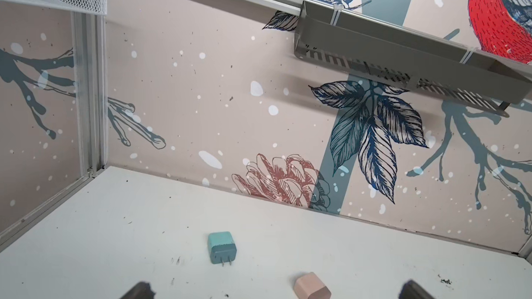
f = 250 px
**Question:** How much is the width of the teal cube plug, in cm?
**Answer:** It measures about 4.5 centimetres.

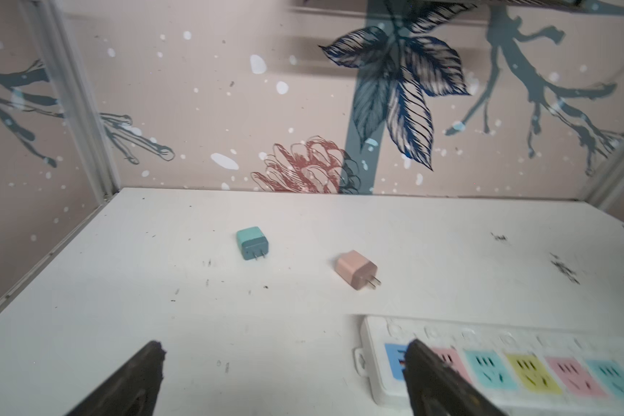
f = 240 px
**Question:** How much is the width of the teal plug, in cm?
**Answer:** It measures about 4.4 centimetres.

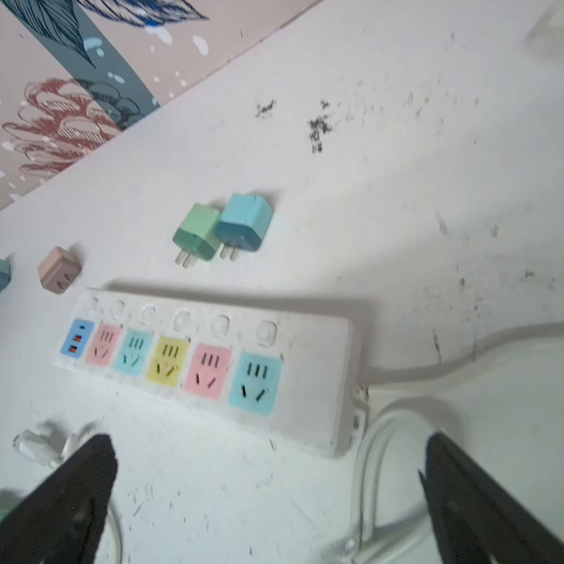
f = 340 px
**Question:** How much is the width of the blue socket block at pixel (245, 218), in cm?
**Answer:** It measures about 4.4 centimetres.

